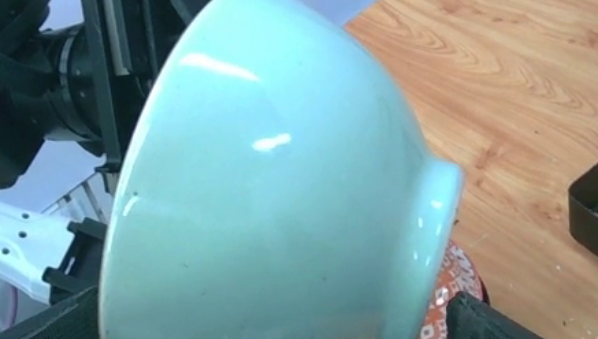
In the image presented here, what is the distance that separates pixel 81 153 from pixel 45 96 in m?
0.553

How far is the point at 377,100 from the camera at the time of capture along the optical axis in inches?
5.23

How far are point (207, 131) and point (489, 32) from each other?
646mm

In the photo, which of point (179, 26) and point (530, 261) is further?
point (530, 261)

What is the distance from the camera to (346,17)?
88.7 centimetres

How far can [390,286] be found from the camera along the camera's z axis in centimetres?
12.8

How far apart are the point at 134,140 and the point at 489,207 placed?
475 millimetres

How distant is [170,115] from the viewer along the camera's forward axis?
0.374 feet

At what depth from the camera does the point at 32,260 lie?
46.0cm

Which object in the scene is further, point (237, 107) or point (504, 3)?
point (504, 3)

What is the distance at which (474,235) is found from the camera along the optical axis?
52.5cm

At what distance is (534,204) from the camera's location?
522 millimetres

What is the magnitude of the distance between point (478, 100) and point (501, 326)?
549mm

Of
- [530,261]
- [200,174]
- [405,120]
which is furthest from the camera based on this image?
[530,261]

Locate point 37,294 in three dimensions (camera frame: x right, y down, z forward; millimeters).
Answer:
(-212, 102, 469)

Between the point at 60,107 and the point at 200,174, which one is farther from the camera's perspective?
the point at 60,107

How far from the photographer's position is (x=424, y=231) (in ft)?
0.423

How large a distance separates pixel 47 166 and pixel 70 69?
22.96 inches

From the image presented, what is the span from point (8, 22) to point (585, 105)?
50.8 cm

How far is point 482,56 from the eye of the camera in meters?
0.672

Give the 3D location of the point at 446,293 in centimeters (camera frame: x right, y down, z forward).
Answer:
(10.8, 9.1, 42.2)

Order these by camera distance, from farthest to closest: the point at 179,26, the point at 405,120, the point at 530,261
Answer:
1. the point at 530,261
2. the point at 179,26
3. the point at 405,120

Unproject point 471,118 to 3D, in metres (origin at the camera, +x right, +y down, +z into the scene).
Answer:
(0.179, -0.052, 0.618)
